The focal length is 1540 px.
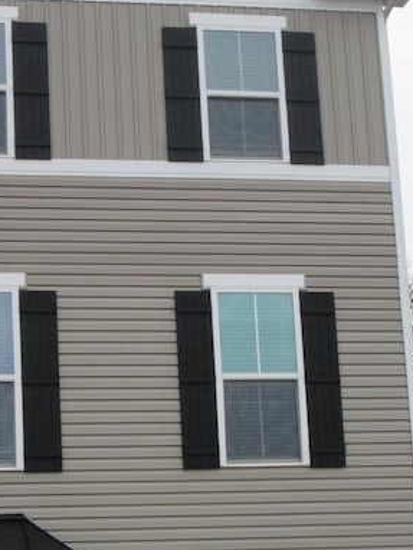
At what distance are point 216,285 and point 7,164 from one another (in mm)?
2400

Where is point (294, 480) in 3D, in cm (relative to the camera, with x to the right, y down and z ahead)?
(86, 201, 1510)

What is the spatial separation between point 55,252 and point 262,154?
96.3 inches

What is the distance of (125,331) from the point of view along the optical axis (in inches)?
596

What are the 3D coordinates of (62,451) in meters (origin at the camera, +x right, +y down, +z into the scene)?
(-1.37, 1.68, 14.62)

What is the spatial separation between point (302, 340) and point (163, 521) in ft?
7.63

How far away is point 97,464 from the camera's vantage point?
48.2 ft

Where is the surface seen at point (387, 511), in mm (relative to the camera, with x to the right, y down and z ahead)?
(1795, 2346, 15279)

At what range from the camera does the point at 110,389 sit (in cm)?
1494

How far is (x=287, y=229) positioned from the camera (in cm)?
1581

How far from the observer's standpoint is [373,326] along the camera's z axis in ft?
51.7

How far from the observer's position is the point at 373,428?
608 inches

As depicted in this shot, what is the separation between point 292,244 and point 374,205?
1.01 meters

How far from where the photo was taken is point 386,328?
15.8 meters

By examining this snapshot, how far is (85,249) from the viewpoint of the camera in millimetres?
15269

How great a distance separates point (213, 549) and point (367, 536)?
61.6 inches

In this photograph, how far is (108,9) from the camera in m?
16.0

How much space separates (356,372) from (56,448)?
10.4 ft
